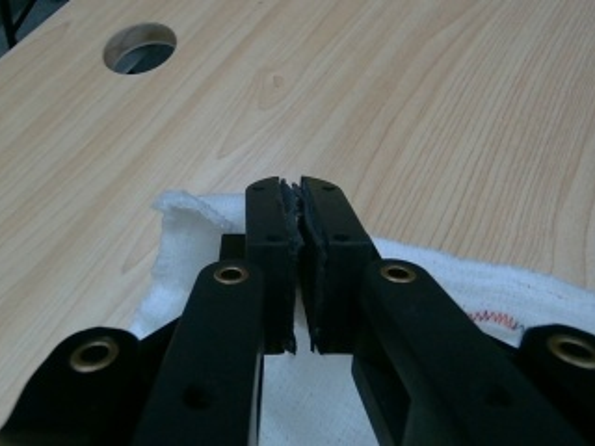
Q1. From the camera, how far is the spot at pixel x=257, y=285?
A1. 7.2 centimetres

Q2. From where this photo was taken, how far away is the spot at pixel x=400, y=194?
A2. 20.1 centimetres

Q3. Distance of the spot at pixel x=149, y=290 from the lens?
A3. 17.8 centimetres

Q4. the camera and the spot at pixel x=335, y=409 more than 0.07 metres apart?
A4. yep

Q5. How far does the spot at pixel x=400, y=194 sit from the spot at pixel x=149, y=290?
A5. 12.7 centimetres

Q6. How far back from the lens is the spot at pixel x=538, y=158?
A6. 20.9 centimetres

